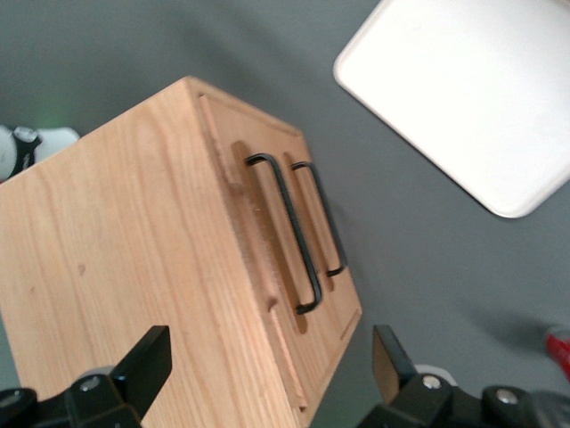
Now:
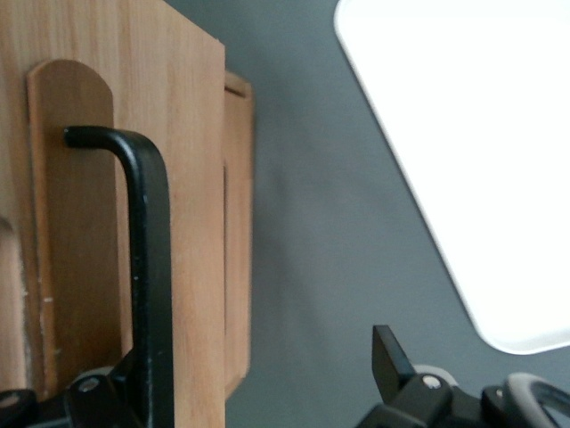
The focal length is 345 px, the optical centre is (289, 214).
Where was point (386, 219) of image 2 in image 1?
[409, 172]
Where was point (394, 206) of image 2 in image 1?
[411, 162]
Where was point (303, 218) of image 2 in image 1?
[359, 194]
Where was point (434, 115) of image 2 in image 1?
[411, 103]
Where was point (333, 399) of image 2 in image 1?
[425, 302]
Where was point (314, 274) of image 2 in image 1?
[379, 225]
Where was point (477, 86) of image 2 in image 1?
[428, 79]
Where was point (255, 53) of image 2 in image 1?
[293, 111]
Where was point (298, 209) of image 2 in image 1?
[354, 189]
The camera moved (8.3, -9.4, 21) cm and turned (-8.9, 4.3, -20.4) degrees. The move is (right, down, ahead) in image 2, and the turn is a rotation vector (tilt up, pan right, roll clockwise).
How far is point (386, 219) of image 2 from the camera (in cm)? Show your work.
Match in image 1: (409, 172)
Lens distortion: small
With the camera's turn undone = (409, 172) rotated by (8.9, -4.3, 20.4) degrees = (400, 159)
Shift in y = 159 - 219 = -60 px
Pixels from centre = 159 - 214 = -55 px
Depth = (focal length * move down - pixels from centre * move ahead) / shift = (345 * (-9.4) - (-55) * 21) / (-60) = (-3243 - (-1155)) / (-60) = -2088 / (-60) = 34.8 cm
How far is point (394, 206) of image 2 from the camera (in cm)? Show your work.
Match in image 1: (411, 162)
Lens distortion: small
With the camera's turn undone = (411, 162) rotated by (8.9, -4.3, 20.4) degrees = (406, 151)
Shift in y = 151 - 206 = -55 px
Pixels from centre = 151 - 214 = -63 px
Depth = (focal length * move down - pixels from centre * move ahead) / shift = (345 * (-9.4) - (-63) * 21) / (-55) = (-3243 - (-1323)) / (-55) = -1920 / (-55) = 34.9 cm
